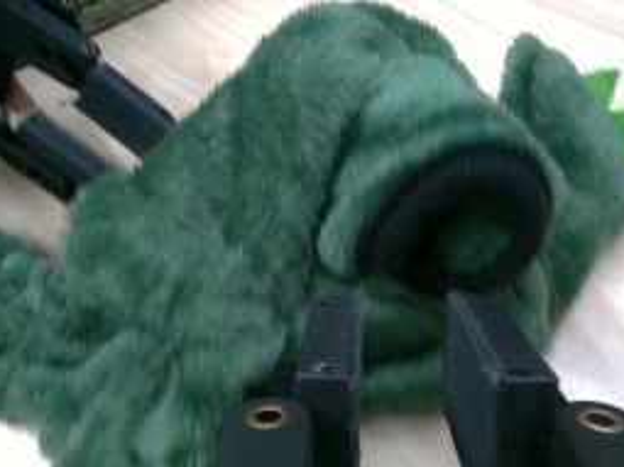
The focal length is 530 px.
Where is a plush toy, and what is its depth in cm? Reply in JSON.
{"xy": [348, 174], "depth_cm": 14.7}
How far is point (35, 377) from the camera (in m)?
0.171
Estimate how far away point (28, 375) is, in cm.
17.2
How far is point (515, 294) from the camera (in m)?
0.157
